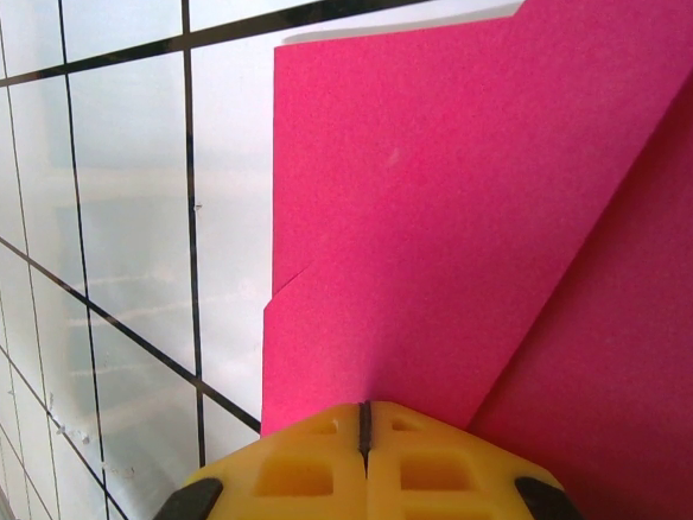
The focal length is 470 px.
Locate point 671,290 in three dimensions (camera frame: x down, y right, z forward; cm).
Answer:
(0.4, 4.0, 5.6)

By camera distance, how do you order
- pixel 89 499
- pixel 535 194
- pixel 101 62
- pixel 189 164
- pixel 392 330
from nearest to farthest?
1. pixel 535 194
2. pixel 392 330
3. pixel 189 164
4. pixel 101 62
5. pixel 89 499

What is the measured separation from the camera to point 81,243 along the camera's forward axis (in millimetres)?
208

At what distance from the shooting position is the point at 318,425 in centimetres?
8.0

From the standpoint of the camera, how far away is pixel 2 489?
1.657 feet

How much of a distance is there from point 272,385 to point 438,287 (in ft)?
0.192

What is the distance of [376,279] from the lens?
0.088 metres

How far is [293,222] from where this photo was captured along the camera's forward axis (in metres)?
0.103

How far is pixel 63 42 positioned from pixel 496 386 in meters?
0.208

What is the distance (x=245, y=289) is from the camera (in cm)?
12.1

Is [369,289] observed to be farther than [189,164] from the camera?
No

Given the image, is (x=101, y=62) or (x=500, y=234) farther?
(x=101, y=62)

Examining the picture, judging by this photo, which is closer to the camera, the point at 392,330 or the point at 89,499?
the point at 392,330

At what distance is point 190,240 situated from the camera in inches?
5.42

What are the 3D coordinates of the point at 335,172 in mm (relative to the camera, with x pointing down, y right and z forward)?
(-17, -2, 92)

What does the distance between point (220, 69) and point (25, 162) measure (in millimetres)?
200

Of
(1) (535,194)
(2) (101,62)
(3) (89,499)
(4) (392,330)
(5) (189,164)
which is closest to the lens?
(1) (535,194)

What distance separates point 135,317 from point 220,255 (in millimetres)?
70

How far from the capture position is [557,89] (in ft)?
0.197

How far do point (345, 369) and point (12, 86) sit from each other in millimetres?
263

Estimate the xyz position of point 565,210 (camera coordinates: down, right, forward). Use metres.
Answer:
(-0.007, 0.029, 0.062)

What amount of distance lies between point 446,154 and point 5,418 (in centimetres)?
51.1

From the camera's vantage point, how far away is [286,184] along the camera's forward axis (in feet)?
0.339
